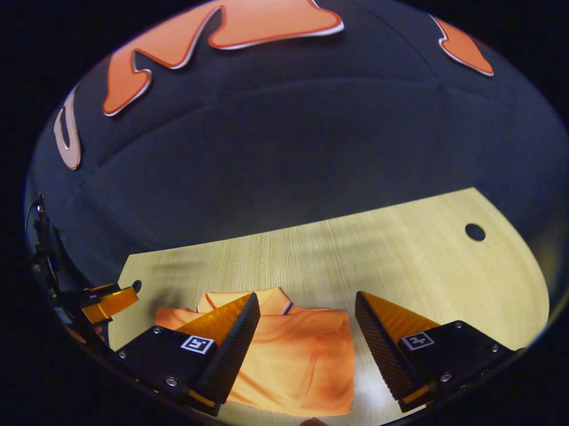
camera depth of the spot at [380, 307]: 0.10 m.
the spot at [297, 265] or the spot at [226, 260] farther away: The spot at [226, 260].
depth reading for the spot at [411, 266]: 0.24 m.
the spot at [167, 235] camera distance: 0.39 m.
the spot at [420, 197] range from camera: 0.33 m.
